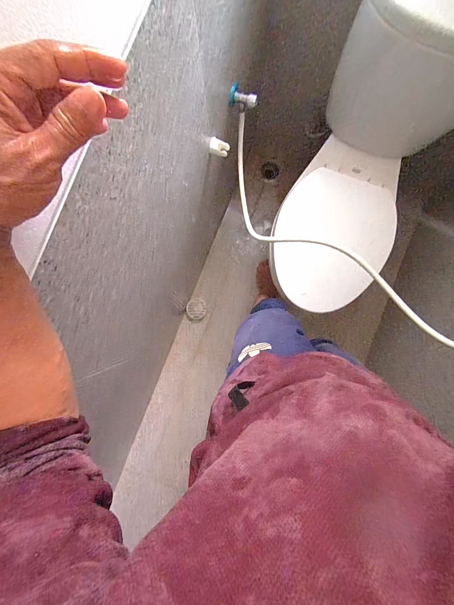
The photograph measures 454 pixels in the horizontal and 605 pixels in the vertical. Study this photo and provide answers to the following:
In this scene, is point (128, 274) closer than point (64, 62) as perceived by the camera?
No

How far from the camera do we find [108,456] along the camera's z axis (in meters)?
1.039

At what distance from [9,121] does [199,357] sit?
3.388ft

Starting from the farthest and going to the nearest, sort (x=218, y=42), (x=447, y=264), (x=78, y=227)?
(x=447, y=264) > (x=218, y=42) > (x=78, y=227)

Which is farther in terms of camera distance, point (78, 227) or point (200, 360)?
point (200, 360)

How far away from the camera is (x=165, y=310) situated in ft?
3.625

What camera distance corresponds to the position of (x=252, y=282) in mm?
1169

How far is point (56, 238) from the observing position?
29.4 centimetres

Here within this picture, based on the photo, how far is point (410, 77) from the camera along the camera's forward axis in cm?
62.6

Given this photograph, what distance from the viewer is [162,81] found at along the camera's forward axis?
373 millimetres

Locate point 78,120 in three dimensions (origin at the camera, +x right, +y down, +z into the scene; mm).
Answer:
(-91, -111, 168)

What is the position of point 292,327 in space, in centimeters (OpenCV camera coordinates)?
(13.9, 5.3, 58.6)

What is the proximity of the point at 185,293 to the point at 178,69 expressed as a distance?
30.61 inches

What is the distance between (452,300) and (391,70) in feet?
1.916

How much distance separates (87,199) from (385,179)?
81.3 cm

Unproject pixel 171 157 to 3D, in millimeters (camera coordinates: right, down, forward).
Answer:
(-99, -257, 486)

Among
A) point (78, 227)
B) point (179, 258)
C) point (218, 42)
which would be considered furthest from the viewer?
point (179, 258)

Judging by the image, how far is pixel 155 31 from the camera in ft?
1.058

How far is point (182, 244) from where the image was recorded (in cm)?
109.2

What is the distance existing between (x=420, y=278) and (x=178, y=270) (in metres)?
0.825

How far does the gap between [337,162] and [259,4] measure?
503mm

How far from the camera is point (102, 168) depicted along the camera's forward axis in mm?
325
